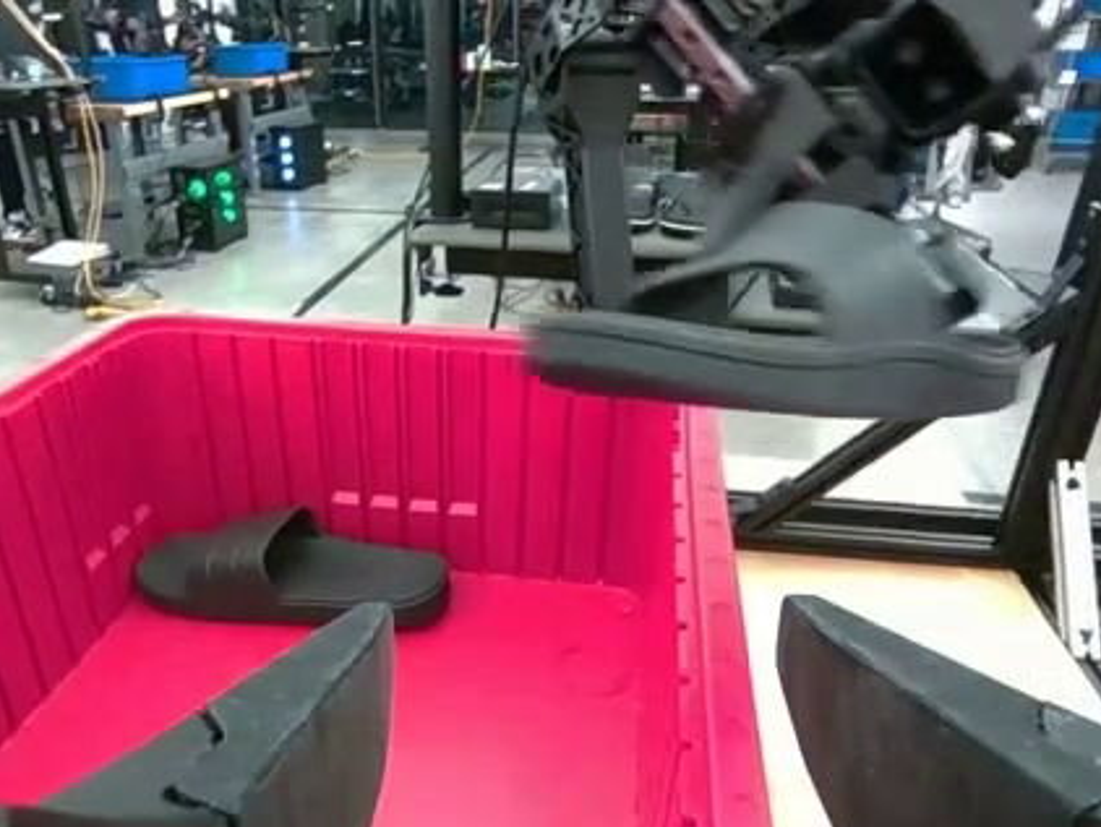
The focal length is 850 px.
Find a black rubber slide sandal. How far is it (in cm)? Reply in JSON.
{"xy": [264, 572], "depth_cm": 60.7}
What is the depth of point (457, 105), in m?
1.143
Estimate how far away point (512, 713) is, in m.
0.553
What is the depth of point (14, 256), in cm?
414.7
